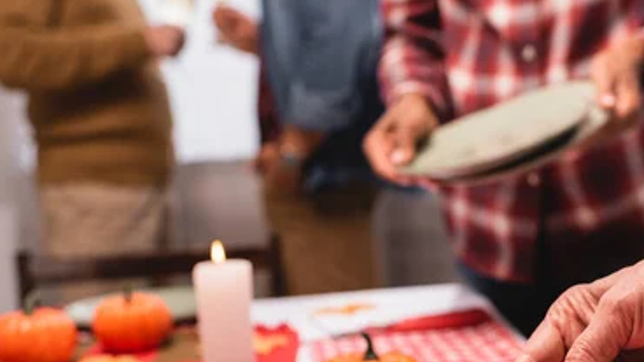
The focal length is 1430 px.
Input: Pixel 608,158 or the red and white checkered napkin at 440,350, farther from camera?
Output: pixel 608,158
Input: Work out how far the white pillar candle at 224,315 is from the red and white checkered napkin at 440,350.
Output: 0.21 m
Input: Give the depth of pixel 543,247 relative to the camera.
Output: 1.66 m
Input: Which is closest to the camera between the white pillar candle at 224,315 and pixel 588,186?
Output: the white pillar candle at 224,315
